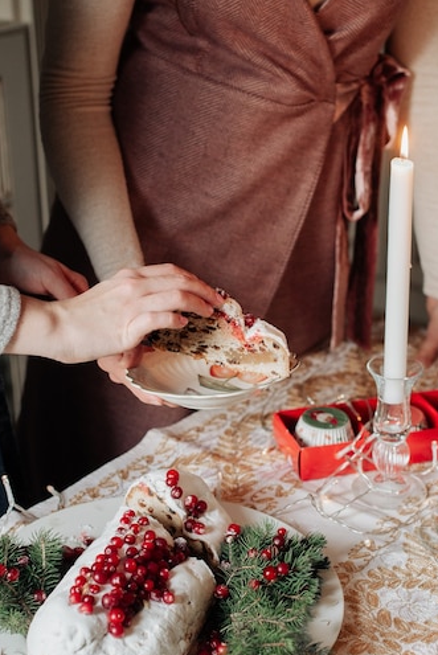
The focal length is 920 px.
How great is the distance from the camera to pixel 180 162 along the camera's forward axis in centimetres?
137

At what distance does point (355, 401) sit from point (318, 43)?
49cm

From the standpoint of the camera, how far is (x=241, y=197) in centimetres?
137

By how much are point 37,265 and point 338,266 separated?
1.65 feet

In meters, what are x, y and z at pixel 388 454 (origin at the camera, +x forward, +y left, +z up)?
(1.06, -0.20, -0.15)

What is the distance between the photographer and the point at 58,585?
763 millimetres

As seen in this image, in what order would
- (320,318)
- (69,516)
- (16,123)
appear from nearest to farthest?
(69,516) < (320,318) < (16,123)

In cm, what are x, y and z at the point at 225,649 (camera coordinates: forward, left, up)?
(75, -1, -27)

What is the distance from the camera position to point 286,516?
101 cm

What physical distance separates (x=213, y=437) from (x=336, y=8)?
1.97ft

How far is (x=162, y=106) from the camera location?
1369 mm

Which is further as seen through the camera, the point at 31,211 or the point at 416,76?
the point at 31,211

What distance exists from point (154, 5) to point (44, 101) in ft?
0.68

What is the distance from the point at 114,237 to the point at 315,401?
356 mm

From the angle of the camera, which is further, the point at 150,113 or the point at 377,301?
the point at 377,301

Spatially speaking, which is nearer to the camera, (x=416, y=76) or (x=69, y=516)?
(x=69, y=516)

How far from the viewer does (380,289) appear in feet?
7.53

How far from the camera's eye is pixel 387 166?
7.35 ft

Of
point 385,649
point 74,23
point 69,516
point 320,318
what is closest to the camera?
point 385,649

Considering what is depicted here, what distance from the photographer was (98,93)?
1339 mm

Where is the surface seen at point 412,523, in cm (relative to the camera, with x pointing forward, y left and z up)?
(100, -21, -21)

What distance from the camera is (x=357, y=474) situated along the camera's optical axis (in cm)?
109

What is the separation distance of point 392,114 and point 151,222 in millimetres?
401
